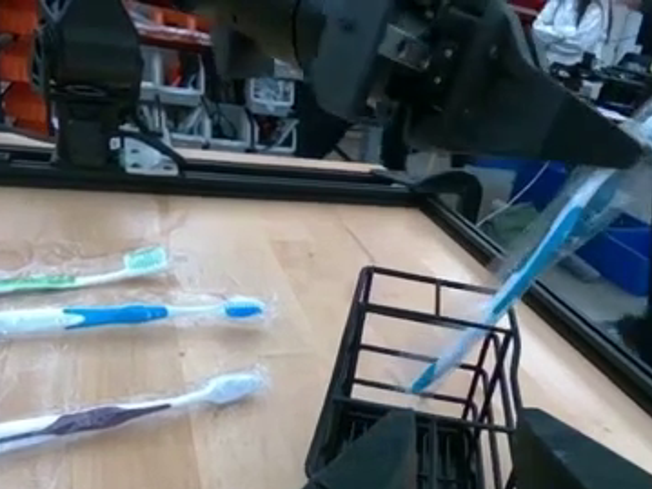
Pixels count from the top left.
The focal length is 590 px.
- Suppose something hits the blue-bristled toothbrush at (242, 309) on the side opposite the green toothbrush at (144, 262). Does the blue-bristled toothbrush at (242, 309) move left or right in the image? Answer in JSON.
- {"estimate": "left"}
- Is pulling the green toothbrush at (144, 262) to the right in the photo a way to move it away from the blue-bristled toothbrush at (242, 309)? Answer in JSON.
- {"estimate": "no"}
